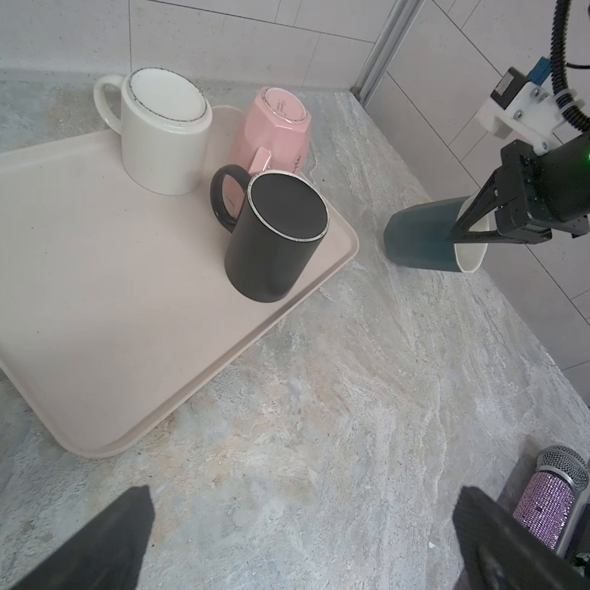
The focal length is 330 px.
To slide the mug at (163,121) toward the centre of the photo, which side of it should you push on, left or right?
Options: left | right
left
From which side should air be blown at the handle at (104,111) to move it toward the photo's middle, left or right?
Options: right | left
left
